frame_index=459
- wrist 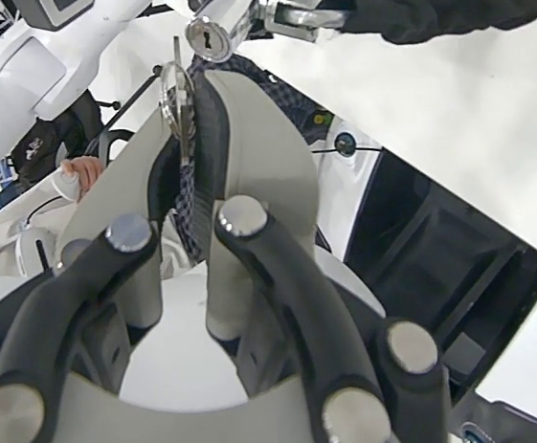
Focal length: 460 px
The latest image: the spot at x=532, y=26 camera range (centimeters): 33.9
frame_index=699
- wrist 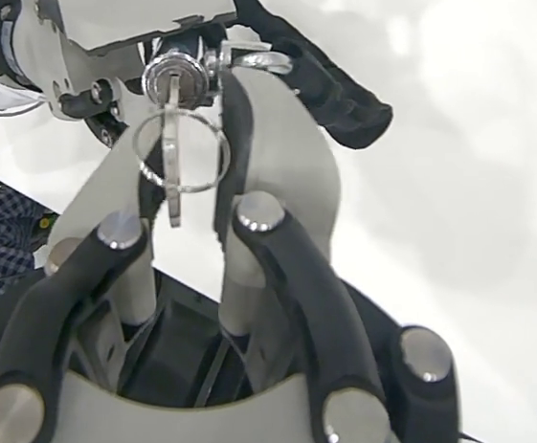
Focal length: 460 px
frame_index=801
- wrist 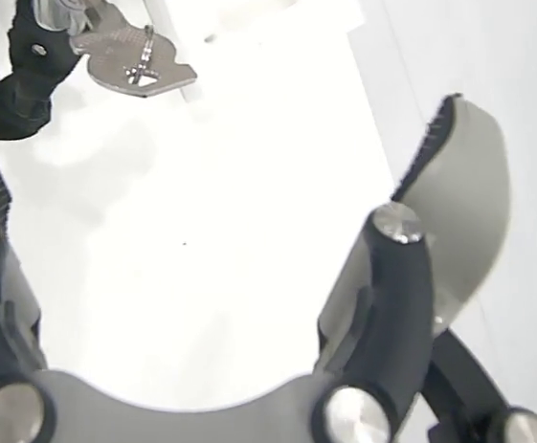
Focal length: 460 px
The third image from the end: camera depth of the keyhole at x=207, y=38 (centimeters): 14.1
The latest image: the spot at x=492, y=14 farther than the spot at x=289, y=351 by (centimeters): 98.2
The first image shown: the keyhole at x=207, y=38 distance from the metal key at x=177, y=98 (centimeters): 4.1
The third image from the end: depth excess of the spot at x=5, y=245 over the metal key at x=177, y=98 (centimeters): 82.2
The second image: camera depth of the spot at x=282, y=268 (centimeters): 8.2
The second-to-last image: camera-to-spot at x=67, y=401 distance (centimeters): 6.6
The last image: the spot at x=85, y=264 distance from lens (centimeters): 40.4
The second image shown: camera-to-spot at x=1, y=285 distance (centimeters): 76.2
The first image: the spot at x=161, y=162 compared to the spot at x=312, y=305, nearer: spot at x=312, y=305
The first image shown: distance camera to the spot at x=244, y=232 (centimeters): 8.6
